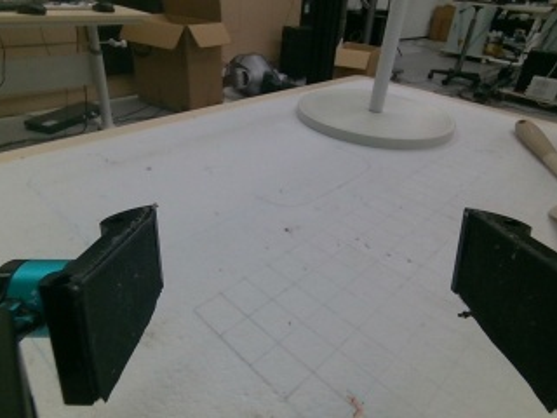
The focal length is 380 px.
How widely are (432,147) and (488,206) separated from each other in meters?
0.13

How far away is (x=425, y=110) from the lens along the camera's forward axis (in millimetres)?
536

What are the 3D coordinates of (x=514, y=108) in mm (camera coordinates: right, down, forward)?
(1819, -774, 2937)

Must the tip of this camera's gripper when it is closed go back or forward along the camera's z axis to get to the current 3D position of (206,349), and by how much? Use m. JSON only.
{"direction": "forward", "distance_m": 0.078}

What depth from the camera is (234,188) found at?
0.33 m

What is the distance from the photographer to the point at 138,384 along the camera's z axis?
17.2cm

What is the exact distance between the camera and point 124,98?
2512 millimetres

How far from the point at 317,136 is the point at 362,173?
0.10 metres

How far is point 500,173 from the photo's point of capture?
40.3cm

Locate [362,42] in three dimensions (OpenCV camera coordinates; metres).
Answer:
(0.753, -1.488, 3.385)

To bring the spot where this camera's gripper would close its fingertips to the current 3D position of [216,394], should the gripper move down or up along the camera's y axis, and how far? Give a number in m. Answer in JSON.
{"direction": "down", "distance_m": 0.077}

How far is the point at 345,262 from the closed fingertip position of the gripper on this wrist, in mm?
153

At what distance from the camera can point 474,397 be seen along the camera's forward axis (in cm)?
18.0

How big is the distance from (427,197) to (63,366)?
330 millimetres

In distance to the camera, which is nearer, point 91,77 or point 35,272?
point 35,272

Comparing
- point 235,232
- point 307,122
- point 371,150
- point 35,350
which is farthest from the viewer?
point 307,122

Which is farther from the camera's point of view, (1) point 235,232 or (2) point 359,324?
(1) point 235,232

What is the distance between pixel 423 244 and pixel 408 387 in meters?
0.13

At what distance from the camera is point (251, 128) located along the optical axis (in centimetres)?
46.3

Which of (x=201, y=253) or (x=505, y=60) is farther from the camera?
(x=505, y=60)

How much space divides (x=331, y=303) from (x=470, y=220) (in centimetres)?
13.9

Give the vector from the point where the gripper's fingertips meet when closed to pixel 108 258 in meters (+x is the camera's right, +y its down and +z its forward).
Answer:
(-0.040, 0.002, -0.042)

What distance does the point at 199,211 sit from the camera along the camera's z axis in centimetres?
29.8

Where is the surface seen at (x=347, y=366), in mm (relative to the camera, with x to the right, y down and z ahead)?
(34, 79, 189)

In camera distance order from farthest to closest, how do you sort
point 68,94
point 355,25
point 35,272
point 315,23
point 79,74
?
point 355,25 → point 68,94 → point 79,74 → point 315,23 → point 35,272

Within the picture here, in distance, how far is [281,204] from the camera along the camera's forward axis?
0.32 m
